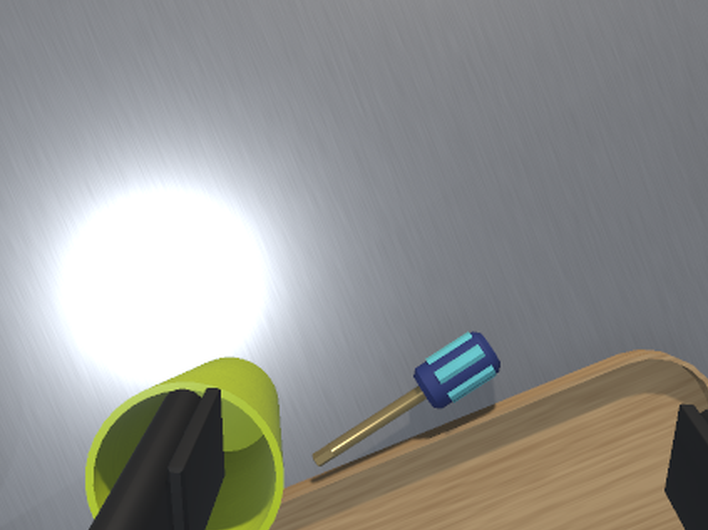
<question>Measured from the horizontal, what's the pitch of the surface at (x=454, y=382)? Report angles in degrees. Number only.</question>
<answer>8</answer>
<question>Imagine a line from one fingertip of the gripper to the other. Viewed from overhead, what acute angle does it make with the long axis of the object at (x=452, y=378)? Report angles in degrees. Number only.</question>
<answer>34</answer>
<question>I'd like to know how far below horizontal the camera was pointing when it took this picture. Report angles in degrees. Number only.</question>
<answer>86</answer>
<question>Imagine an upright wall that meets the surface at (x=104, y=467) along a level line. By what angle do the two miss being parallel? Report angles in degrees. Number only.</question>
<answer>6</answer>
